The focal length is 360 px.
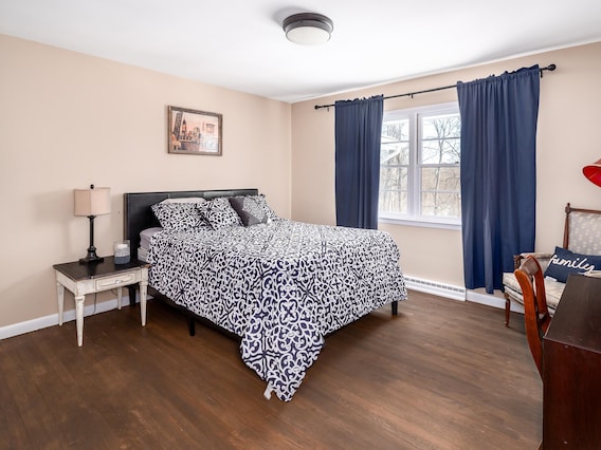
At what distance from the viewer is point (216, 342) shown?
2.88m

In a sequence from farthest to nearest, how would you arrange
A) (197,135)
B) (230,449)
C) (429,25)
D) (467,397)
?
(197,135), (429,25), (467,397), (230,449)

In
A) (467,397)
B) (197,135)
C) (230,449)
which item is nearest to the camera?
(230,449)

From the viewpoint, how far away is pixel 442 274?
156 inches

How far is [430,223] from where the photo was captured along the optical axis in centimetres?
402

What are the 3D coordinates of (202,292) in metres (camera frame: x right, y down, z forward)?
(-0.75, 0.52, 2.82)

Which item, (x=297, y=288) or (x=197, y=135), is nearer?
(x=297, y=288)

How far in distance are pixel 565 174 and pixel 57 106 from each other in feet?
14.7

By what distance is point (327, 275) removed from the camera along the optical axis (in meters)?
2.63

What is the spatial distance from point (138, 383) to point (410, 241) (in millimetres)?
3101

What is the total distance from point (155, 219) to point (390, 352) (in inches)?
105

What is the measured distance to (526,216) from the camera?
3274mm

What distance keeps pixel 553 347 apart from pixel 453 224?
9.50 ft

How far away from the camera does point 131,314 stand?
3536 millimetres

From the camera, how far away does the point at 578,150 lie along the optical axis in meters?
3.03

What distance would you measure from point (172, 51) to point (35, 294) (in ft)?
7.96

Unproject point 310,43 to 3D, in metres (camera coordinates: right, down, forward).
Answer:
(0.08, -1.40, 2.81)

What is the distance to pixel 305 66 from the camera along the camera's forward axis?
12.1ft

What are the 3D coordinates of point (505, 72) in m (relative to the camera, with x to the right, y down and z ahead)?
(1.92, -1.43, 3.33)

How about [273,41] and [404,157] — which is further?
[404,157]

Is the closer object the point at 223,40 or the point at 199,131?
the point at 223,40

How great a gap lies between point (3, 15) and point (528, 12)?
12.0 ft

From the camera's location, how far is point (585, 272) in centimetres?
262
